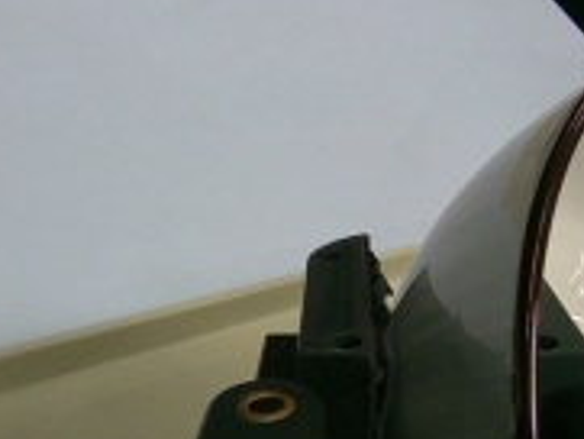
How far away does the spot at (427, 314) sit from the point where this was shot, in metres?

0.093 metres

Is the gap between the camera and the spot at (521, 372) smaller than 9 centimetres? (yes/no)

yes

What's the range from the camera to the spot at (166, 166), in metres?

0.278 metres

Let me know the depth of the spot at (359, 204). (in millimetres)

314 millimetres

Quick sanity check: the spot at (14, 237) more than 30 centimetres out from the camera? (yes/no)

no

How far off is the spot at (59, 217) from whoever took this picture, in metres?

0.242 metres

